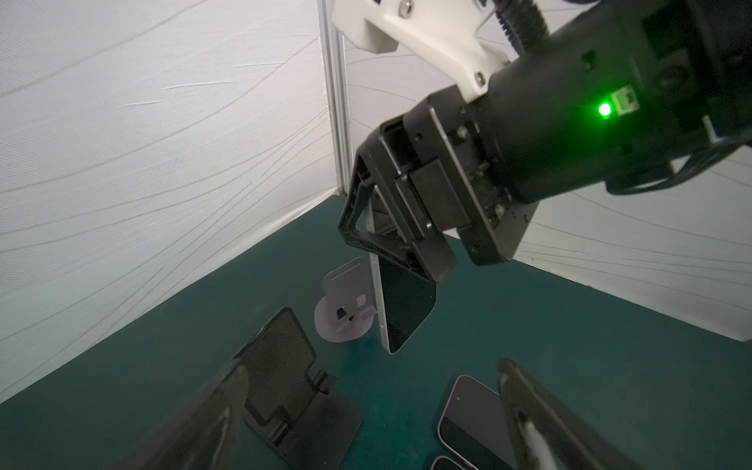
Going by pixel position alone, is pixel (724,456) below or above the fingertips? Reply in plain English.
In the image, pixel (724,456) is below the fingertips.

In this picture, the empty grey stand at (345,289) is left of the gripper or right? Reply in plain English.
Left, no doubt.

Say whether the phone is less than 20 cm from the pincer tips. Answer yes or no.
yes

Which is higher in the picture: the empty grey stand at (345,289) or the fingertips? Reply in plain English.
In the picture, the empty grey stand at (345,289) appears higher than the fingertips.

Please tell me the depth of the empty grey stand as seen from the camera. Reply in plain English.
Depth: 31.1 cm.

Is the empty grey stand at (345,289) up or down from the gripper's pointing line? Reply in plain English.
It's down.

